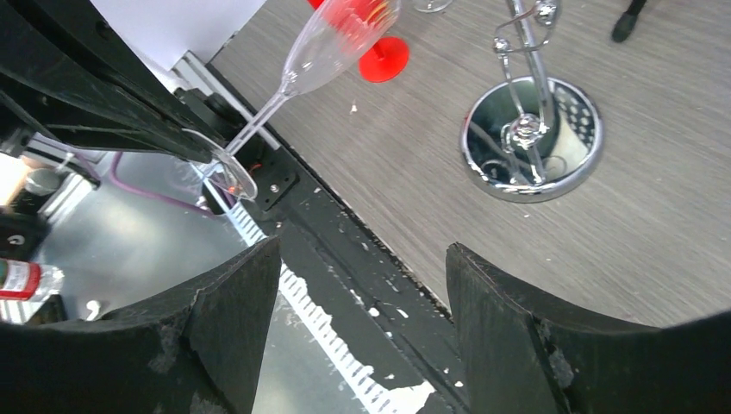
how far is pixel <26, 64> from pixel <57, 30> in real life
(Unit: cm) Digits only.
2.1
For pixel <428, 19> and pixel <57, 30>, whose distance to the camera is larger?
pixel <428, 19>
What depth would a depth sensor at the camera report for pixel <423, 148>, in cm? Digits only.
46.2
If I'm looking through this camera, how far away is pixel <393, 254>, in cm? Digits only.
44.0
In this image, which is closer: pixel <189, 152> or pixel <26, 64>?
pixel <26, 64>
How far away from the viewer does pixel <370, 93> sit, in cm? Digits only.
51.9
